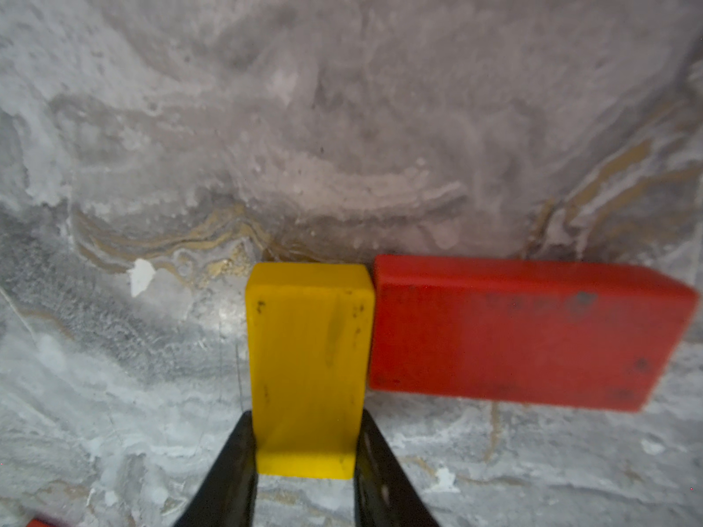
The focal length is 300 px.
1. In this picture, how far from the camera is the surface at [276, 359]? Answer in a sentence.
The surface at [276, 359] lies at roughly 6.9 centimetres from the camera.
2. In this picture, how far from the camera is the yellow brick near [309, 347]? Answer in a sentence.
The yellow brick near [309, 347] lies at roughly 6.8 centimetres from the camera.
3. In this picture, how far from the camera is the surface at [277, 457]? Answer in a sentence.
The surface at [277, 457] lies at roughly 7.9 centimetres from the camera.
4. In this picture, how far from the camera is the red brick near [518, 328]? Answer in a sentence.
The red brick near [518, 328] lies at roughly 7.0 centimetres from the camera.
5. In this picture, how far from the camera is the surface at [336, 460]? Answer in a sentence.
The surface at [336, 460] lies at roughly 8.2 centimetres from the camera.
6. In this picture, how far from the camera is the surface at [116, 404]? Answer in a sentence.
The surface at [116, 404] lies at roughly 9.7 centimetres from the camera.
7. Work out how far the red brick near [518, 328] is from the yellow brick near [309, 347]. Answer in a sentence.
Taking depth into account, the red brick near [518, 328] and the yellow brick near [309, 347] are 4.6 centimetres apart.
